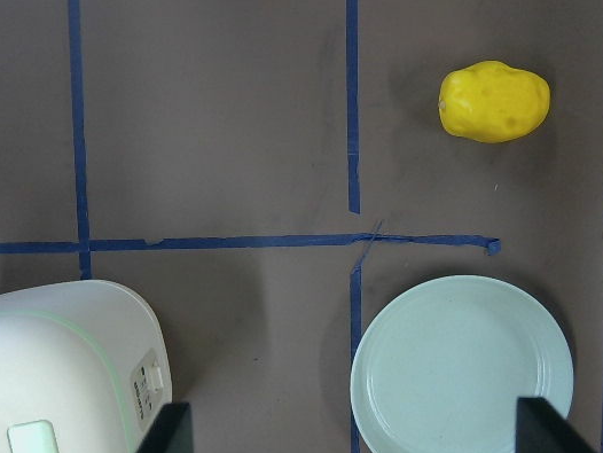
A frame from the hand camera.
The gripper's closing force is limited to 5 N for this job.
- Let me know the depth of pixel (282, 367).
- Pixel (282, 367) sits about 49.4 cm away.
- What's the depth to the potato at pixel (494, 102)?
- Around 41.3 cm.
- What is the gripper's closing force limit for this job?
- The closing force limit is 5 N.
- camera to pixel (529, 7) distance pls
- About 45.8 cm.
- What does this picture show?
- A grey-brown surface marked with blue tape holds a lumpy yellow object, a pale round plate and a rounded white appliance, with dark gripper tips at the bottom edge.
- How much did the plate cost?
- Can't tell from the photo.
